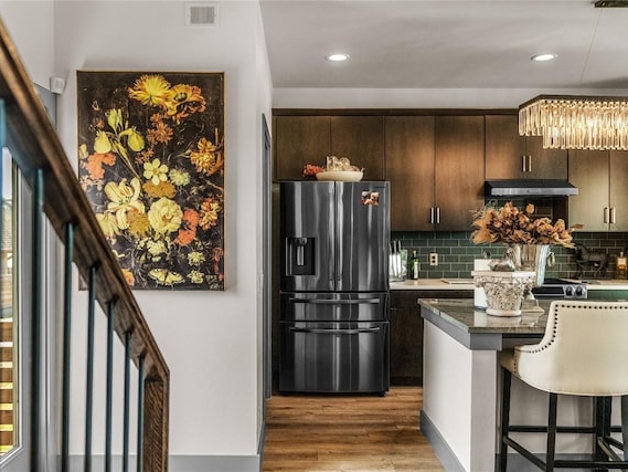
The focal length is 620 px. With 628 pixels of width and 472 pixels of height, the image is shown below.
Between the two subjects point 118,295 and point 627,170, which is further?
point 627,170

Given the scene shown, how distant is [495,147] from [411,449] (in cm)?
285

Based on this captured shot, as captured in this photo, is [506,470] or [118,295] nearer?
[118,295]

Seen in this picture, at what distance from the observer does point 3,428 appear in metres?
2.80

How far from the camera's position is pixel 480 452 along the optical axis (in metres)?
2.91

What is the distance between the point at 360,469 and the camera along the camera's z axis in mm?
3364

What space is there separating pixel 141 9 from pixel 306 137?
242 cm

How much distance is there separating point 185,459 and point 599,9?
333 centimetres

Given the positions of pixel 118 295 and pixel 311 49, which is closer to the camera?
pixel 118 295

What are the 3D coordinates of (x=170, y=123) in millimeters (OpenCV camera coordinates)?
(-720, -565, 3099)

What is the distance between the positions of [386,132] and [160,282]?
2920 millimetres

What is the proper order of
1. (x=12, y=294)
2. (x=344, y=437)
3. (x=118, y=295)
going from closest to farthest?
(x=118, y=295)
(x=12, y=294)
(x=344, y=437)

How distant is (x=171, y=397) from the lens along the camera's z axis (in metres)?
3.18

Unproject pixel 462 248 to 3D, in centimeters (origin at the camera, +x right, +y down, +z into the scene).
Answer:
(136, 11, 572)

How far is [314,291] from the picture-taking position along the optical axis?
15.8 feet

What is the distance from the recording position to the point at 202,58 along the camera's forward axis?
10.4 feet

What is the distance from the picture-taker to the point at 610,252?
5.77 meters

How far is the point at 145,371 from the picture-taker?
1.47m

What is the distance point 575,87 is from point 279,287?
3.19m

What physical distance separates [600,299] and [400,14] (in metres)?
2.91

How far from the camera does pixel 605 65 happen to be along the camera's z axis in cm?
485

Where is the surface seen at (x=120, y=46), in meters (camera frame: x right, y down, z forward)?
(-0.99, -0.97, 3.16)

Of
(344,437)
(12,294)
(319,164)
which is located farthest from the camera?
(319,164)
